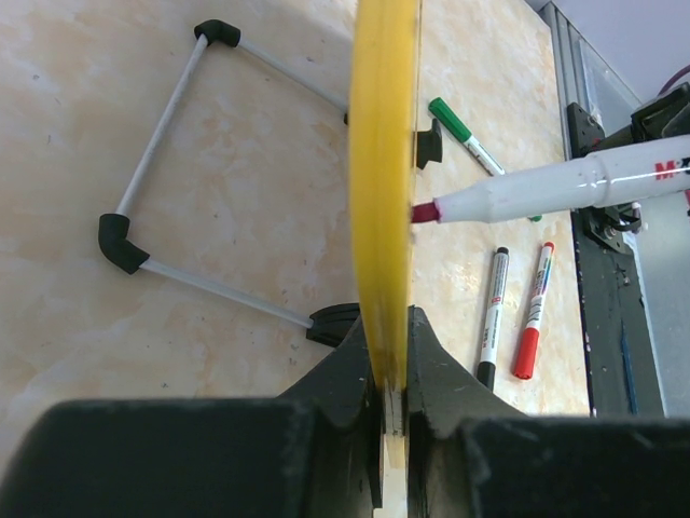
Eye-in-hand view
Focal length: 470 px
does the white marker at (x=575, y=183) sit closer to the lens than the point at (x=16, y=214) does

yes

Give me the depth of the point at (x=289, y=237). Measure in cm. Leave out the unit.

25.4

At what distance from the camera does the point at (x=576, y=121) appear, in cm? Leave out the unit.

52.9

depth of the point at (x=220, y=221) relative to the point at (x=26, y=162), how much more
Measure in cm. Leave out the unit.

3.7

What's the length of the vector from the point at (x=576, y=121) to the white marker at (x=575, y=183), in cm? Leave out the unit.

52.8

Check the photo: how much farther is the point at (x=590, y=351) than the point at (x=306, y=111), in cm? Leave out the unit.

9.0

